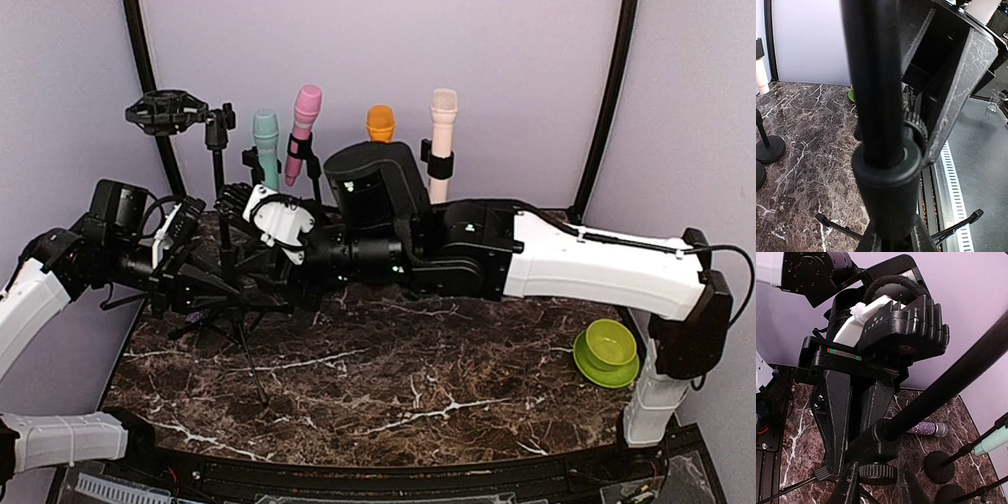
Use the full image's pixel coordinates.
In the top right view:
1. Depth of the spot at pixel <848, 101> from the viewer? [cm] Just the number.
72.4
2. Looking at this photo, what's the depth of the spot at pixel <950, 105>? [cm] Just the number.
7.0
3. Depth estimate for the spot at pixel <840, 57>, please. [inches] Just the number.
32.1
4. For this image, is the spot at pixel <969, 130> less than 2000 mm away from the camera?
Yes.
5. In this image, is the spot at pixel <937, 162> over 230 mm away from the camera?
Yes.
